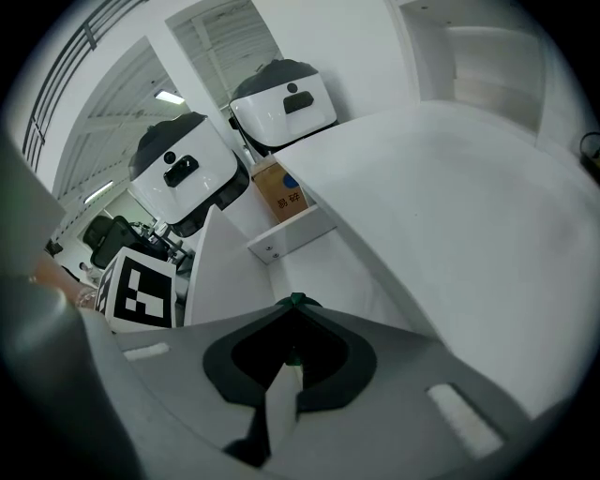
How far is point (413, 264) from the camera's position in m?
0.047

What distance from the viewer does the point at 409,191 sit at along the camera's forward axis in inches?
2.75

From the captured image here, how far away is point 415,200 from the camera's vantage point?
6.4 centimetres

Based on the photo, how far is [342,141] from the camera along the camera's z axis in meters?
0.153

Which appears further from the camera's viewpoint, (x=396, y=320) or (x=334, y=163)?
(x=396, y=320)

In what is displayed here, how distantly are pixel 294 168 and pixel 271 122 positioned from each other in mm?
663

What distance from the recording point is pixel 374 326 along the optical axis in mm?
67

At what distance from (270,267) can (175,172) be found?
0.600 meters

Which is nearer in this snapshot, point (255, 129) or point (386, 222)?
point (386, 222)

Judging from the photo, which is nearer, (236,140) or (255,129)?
(255,129)

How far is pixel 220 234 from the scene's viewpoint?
21.0 centimetres

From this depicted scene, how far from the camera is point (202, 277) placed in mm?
130

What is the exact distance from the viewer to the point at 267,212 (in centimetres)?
79.3

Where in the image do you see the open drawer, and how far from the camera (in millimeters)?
(323, 267), 278 millimeters

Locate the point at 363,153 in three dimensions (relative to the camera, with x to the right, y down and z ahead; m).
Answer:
(0.063, -0.080, 0.116)

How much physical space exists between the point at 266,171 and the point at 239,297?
43.3 centimetres

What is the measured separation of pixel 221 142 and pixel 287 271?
690 millimetres

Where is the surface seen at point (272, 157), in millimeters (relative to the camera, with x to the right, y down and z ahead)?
(-98, -316, 513)
